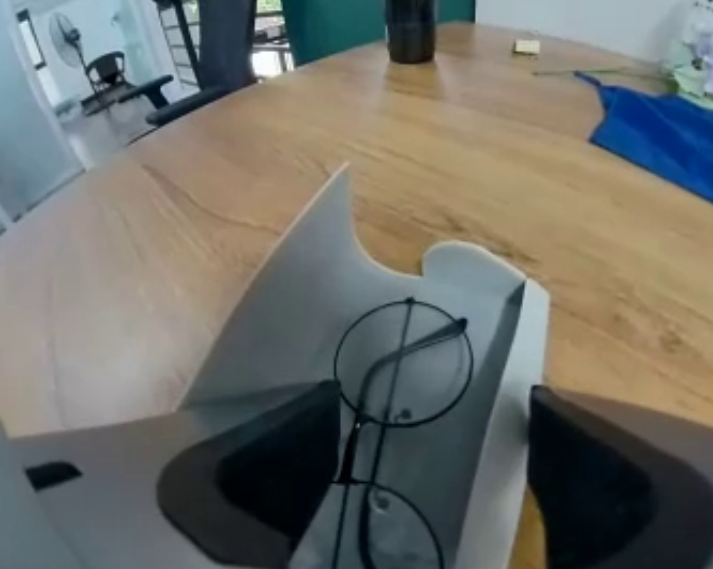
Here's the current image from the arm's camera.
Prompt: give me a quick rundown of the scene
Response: A gripper is around an open grey case with a pair of glasses in it, on a wooden table. Further back on the table there's a dark cylindrical container and some blue fabric on the right. Office-type chairs and a standing fan are in the background.

Prompt: What's the distance from my viewpoint to the wooden table at [645, 268]? Round it.
Response: 0.14 m

Prompt: Estimate the distance that separates the surface at [615, 195] and the wooden table at [645, 268]. Round it.
Response: 0.07 m

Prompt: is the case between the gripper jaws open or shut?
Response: It's open, with its flap up.

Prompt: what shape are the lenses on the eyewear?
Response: round

Prompt: How much deeper does the surface at [356, 43] sit in the image than the surface at [155, 409]? Round it.
Response: 0.70 m

Prompt: i need the depth for the blue cloth at [686, 155]
Round it.
Response: 0.17 m

